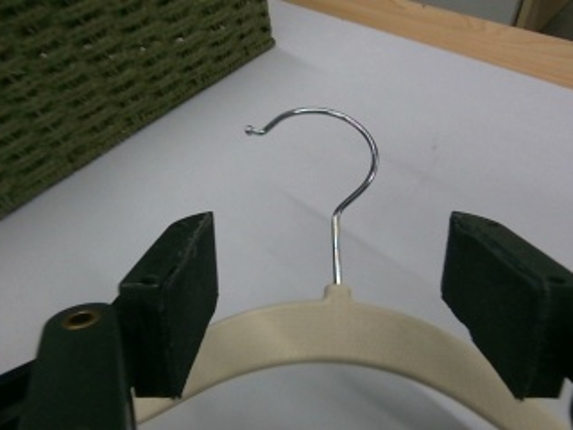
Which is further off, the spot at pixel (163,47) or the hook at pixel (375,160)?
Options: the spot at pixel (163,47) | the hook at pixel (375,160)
the spot at pixel (163,47)
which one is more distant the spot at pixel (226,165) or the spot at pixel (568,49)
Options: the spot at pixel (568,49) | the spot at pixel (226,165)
the spot at pixel (568,49)
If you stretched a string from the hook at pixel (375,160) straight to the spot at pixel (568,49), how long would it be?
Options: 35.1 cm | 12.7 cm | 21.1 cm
21.1 cm
